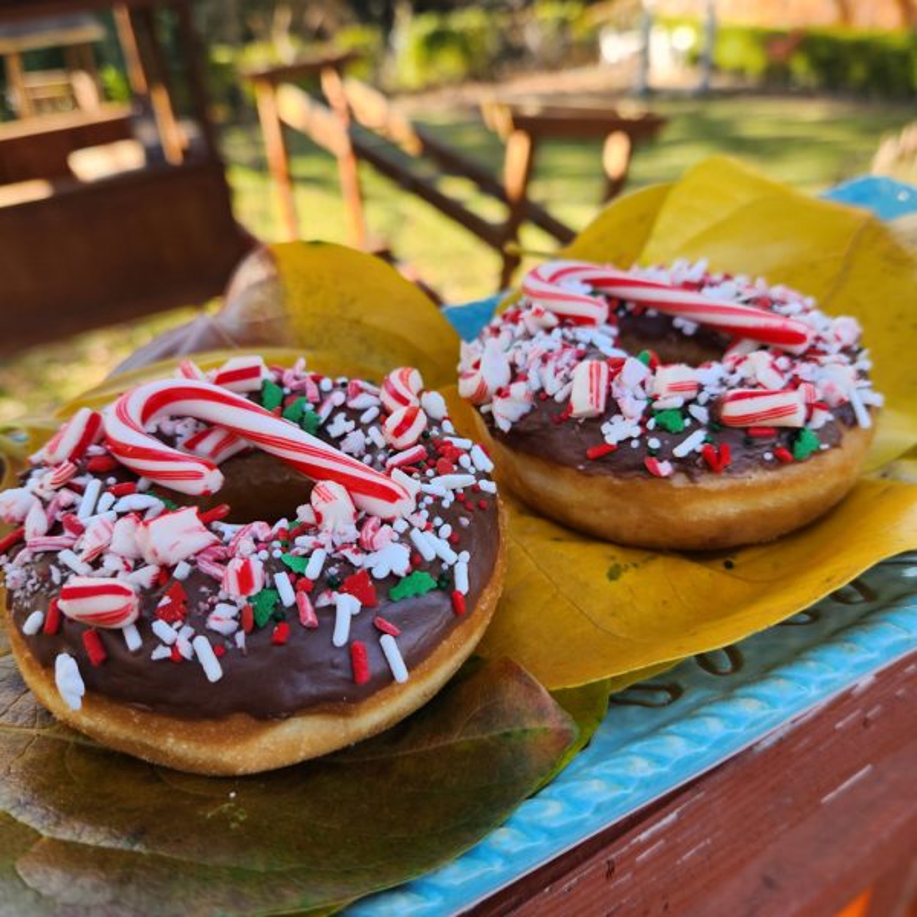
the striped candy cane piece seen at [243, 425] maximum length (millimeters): 60
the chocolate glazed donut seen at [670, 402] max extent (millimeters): 85
